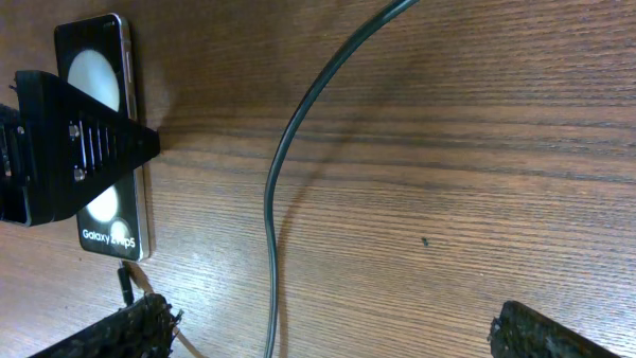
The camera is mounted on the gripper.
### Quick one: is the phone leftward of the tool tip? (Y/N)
Y

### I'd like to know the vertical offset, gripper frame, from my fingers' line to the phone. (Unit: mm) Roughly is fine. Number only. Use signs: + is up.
67

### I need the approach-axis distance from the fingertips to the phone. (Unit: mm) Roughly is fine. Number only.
173

